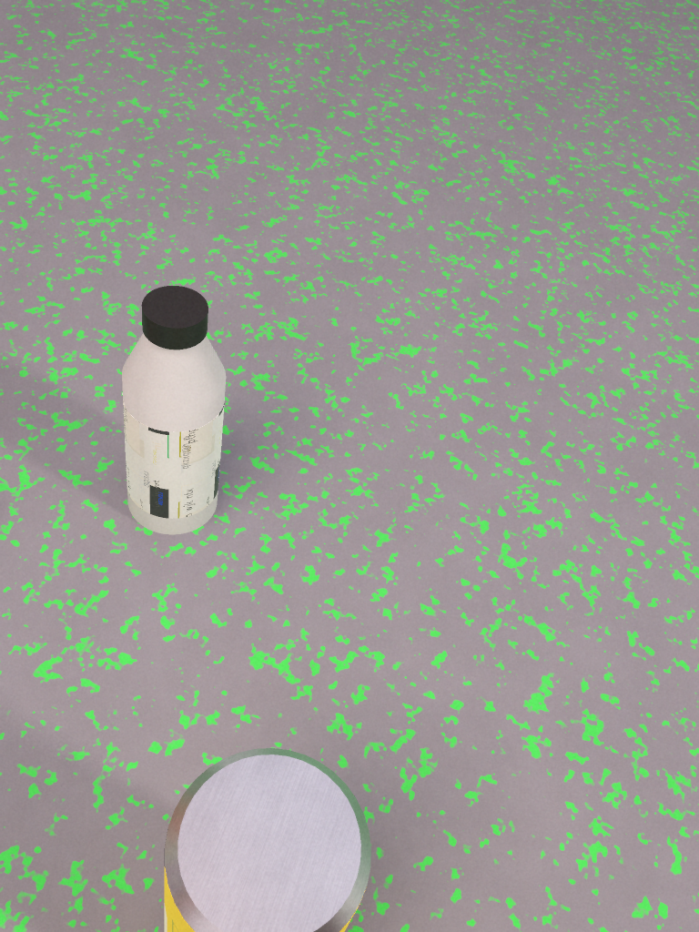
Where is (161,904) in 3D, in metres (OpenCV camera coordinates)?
(-0.079, 0.185, 0.383)

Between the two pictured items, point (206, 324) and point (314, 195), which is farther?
point (314, 195)

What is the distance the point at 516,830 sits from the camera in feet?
1.400

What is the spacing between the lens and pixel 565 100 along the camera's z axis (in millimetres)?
928

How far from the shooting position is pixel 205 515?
508 mm

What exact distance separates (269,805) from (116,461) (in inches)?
11.27

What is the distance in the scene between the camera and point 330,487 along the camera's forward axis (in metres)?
0.546

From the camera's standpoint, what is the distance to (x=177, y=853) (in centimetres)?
28.1

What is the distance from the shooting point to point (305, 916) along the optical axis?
10.82 inches

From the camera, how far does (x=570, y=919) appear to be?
40.4 centimetres

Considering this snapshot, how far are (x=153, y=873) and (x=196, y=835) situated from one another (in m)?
0.126

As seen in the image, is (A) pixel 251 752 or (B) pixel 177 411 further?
(B) pixel 177 411

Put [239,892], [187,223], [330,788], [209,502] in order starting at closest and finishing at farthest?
[239,892], [330,788], [209,502], [187,223]

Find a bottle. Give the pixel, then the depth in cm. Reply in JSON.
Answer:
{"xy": [173, 414], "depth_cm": 43.3}

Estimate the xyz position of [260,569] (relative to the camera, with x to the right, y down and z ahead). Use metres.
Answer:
(-0.049, 0.057, 0.500)

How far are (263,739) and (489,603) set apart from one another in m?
0.150

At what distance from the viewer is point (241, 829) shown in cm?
28.9

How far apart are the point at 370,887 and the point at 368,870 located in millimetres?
124
